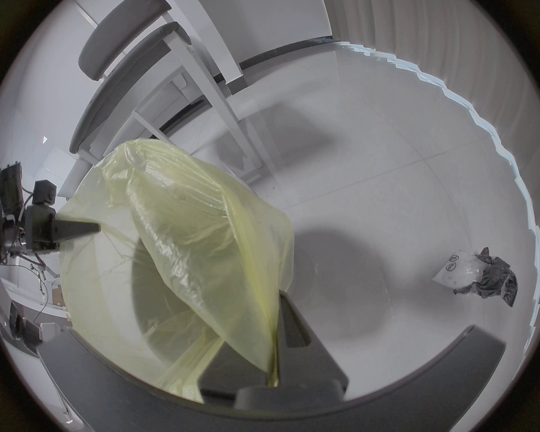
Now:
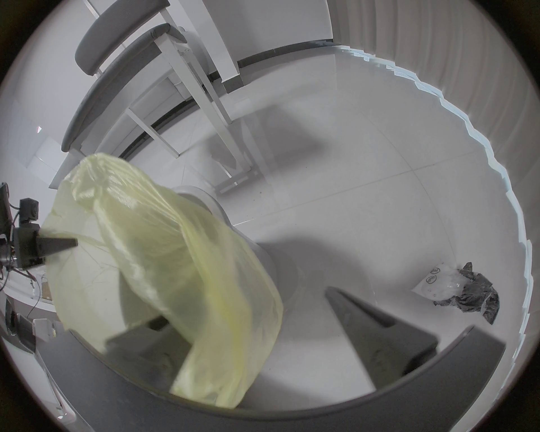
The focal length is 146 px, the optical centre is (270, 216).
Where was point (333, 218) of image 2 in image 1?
[348, 210]
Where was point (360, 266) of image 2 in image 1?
[377, 258]
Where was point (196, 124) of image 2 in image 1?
[202, 127]
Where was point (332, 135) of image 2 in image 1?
[341, 129]
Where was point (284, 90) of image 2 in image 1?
[288, 88]
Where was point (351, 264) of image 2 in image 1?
[368, 257]
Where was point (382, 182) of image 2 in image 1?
[395, 173]
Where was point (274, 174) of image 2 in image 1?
[284, 170]
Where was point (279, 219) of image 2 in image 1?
[292, 214]
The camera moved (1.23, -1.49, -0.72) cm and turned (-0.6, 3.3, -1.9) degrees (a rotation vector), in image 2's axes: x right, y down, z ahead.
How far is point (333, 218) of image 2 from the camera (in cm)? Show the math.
In image 1: (348, 210)
Lens distortion: too large to triangulate
Estimated depth ≈ 33.6 cm
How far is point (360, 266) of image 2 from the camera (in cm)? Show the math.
In image 1: (377, 258)
Lens distortion: too large to triangulate
Estimated depth ≈ 28.0 cm
